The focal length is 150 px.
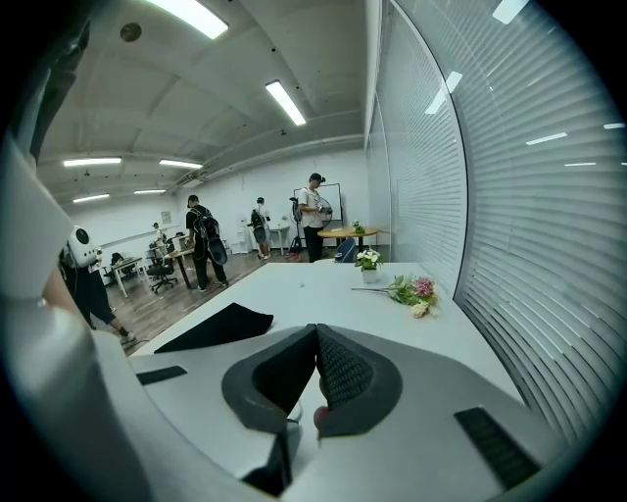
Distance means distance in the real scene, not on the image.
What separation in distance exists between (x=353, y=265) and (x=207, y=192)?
20.276 ft

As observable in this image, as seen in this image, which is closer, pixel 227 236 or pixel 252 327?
pixel 252 327

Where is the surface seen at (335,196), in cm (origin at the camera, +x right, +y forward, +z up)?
(46.4, 348.6, 138.0)

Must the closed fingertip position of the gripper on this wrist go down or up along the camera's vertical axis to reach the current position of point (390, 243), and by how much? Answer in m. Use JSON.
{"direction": "up", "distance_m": 0.155}

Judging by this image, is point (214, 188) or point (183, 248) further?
point (214, 188)

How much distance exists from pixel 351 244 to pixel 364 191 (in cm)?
261.2

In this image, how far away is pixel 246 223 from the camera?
448.7 centimetres

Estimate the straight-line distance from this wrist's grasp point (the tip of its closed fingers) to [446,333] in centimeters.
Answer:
43.2

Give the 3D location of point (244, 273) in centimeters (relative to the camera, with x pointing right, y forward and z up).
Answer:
(-156.3, 301.4, -43.8)

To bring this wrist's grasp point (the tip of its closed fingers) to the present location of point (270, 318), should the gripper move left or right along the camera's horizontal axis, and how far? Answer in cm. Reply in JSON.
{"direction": "left", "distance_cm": 13.5}

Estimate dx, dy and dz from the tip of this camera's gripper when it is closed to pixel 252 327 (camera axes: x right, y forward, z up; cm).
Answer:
(-18.7, 29.2, -17.3)

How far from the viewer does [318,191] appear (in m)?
3.563

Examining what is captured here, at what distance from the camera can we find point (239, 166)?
147.72 inches

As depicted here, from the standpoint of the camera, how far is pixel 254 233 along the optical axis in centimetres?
360.7

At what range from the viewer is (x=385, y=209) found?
1699mm

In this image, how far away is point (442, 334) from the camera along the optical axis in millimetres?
293

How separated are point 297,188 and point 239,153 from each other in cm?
205.4

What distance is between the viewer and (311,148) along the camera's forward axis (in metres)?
3.221

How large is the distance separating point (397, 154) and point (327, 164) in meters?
2.886

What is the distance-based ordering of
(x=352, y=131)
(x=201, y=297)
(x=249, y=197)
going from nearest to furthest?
(x=201, y=297) < (x=352, y=131) < (x=249, y=197)

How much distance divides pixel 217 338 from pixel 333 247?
143.45 inches

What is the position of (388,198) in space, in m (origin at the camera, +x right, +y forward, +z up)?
(0.797, 1.499, 0.603)

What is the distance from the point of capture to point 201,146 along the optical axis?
2.994m

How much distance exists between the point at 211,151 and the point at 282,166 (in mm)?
2315

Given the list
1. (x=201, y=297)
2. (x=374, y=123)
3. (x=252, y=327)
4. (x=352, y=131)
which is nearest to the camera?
(x=252, y=327)

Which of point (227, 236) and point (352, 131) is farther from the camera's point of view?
point (227, 236)

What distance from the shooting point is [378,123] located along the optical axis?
4.432 feet
